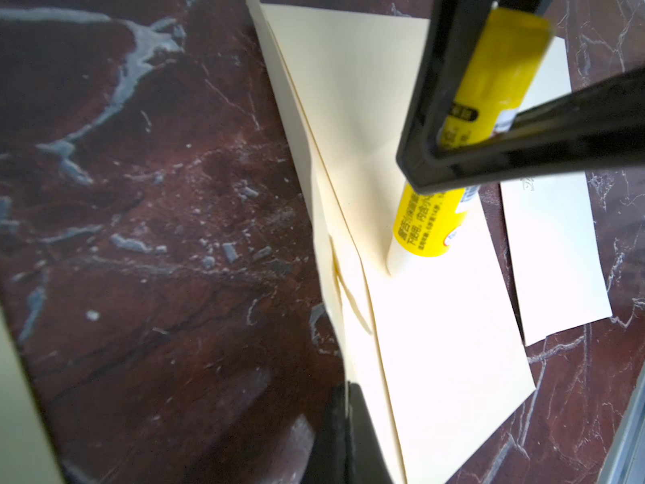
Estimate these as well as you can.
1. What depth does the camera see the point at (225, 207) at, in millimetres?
108 millimeters
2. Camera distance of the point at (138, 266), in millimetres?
97 millimeters
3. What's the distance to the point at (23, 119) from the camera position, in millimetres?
91 millimeters
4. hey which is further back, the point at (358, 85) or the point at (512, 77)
The point at (358, 85)
